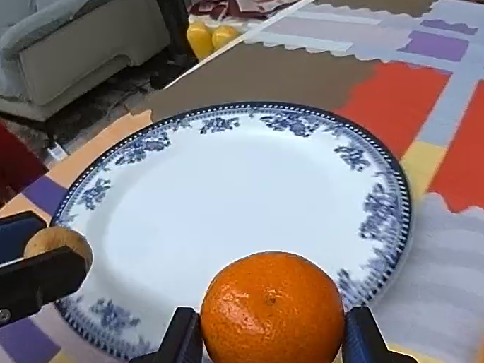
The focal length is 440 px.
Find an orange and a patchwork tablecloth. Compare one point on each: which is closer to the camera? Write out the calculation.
Orange: pixel (272, 320), depth ≈ 10.4 cm
Patchwork tablecloth: pixel (477, 138), depth ≈ 28.8 cm
Depths: 10.4 < 28.8
Answer: orange
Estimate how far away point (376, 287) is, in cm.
19.2
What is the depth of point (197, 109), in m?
0.331
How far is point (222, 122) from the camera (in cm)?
31.9
